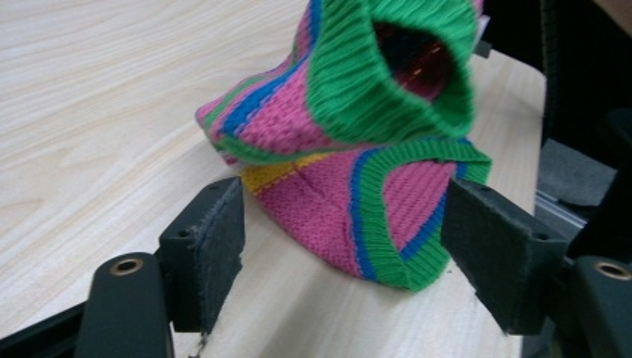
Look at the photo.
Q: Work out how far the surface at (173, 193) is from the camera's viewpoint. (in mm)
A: 177
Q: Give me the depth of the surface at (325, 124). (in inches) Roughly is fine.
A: 4
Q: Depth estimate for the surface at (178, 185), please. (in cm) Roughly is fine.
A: 18
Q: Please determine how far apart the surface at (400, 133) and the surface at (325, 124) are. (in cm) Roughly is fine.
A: 3
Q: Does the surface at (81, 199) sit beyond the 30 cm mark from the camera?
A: no
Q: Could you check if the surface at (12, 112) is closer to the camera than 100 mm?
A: no
